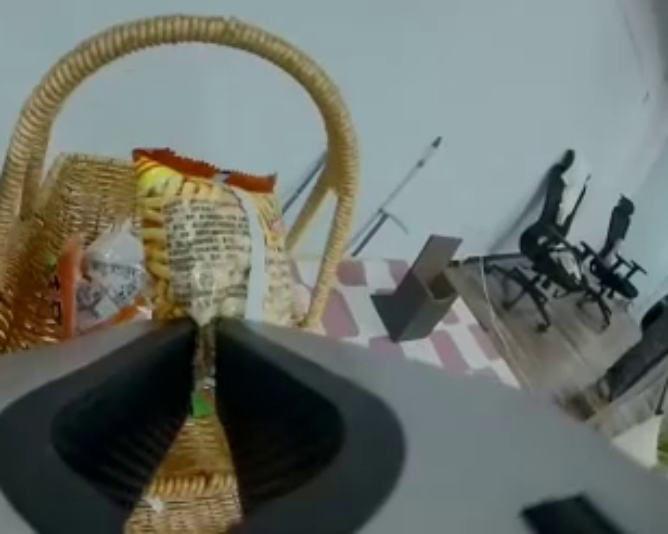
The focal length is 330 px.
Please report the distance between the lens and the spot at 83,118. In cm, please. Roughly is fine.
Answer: 65cm
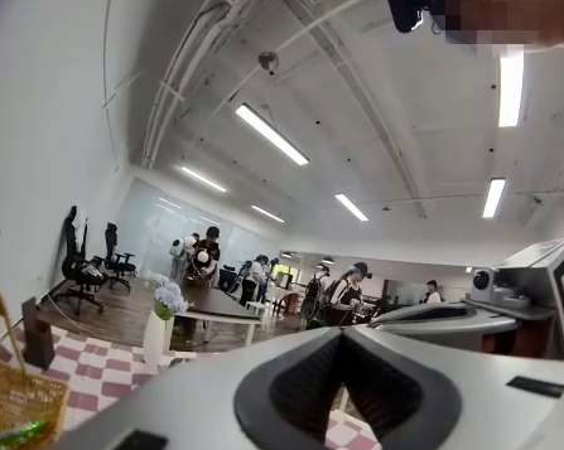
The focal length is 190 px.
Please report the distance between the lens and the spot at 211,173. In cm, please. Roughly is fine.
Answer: 509cm
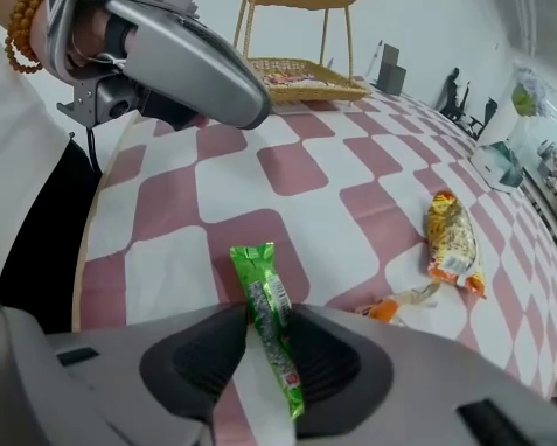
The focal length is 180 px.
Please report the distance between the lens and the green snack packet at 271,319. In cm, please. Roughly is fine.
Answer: 10cm
